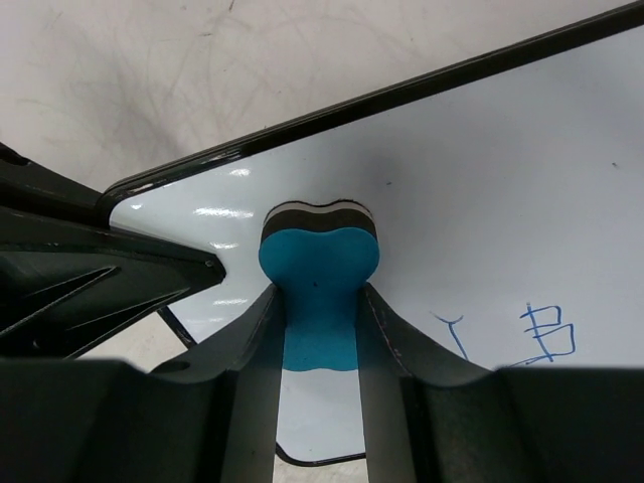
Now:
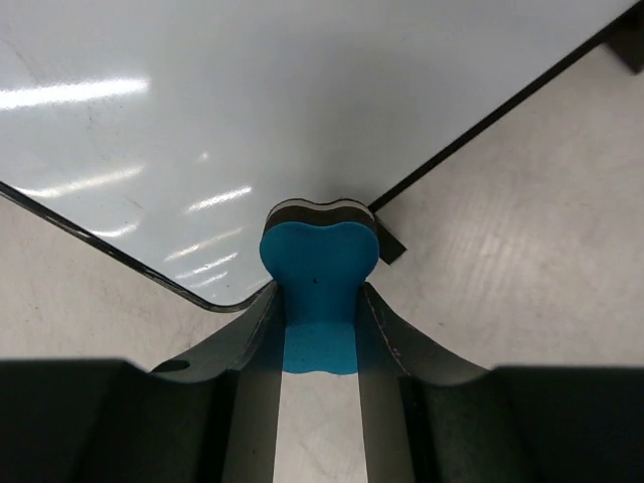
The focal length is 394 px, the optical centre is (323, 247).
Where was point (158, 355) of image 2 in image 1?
hidden
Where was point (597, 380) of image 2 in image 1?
on the gripper
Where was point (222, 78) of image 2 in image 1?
hidden
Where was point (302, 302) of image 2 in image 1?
moved
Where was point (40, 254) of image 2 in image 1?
hidden
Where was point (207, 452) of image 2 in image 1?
on the gripper
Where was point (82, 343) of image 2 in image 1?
hidden
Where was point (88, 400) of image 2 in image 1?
on the gripper
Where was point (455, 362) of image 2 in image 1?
on the gripper
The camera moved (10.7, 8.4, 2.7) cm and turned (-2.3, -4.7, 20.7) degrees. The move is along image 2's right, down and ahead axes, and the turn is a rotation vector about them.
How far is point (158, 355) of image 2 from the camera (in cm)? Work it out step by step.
In image 1: hidden, so can't triangulate
Estimated depth ≈ 27.3 cm
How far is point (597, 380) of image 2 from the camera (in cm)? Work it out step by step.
In image 1: it moves with the camera, so can't triangulate
Estimated depth ≈ 3.3 cm
